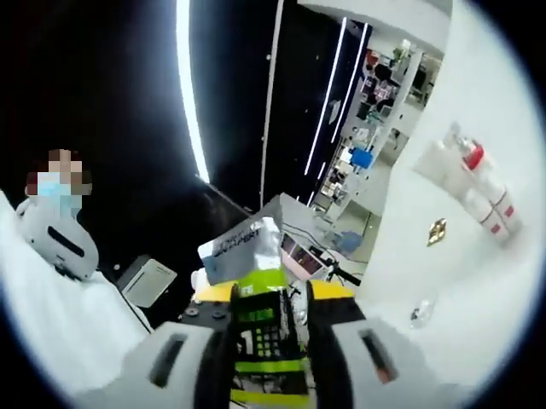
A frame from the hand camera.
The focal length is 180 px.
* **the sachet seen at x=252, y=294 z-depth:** 0.3 feet.
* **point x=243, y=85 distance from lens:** 6.7 feet.
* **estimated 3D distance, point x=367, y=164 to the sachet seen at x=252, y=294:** 9.9 feet.
